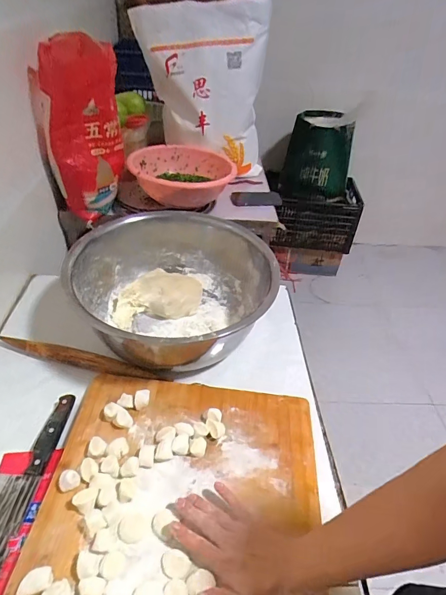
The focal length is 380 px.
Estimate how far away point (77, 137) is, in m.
0.89
